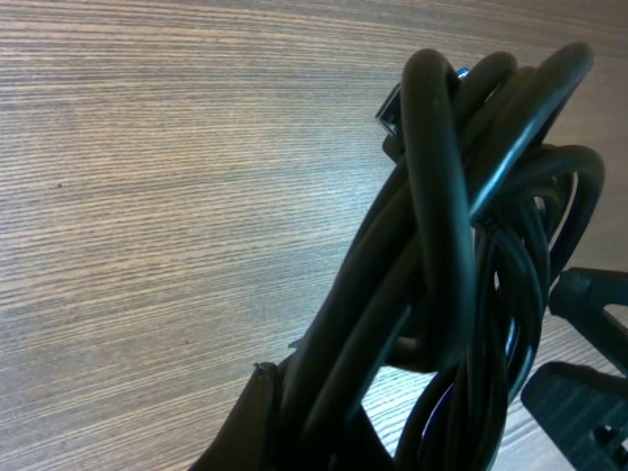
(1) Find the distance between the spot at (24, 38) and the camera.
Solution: Approx. 20.1 centimeters
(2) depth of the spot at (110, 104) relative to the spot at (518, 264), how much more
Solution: Approx. 10.5 centimeters
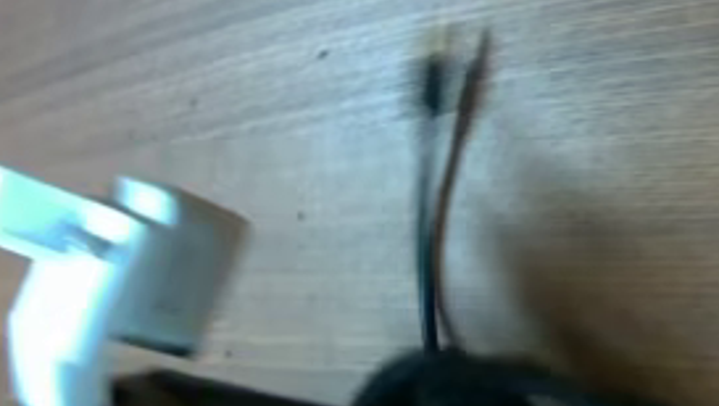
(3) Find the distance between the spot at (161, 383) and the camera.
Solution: Approx. 27.8 centimeters
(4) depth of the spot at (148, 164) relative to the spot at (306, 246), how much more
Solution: Approx. 6.8 centimeters
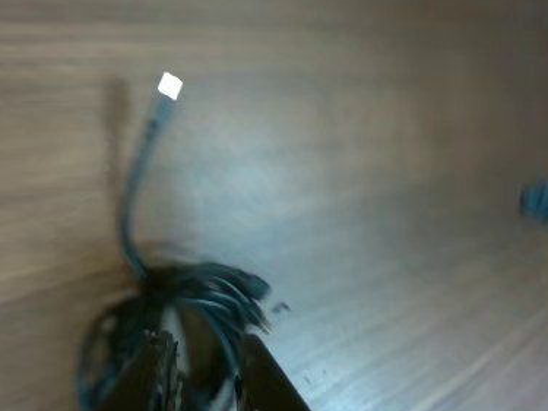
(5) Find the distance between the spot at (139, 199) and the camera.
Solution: Approx. 30.2 centimeters
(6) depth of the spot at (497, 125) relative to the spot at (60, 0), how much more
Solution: Approx. 37.2 centimeters
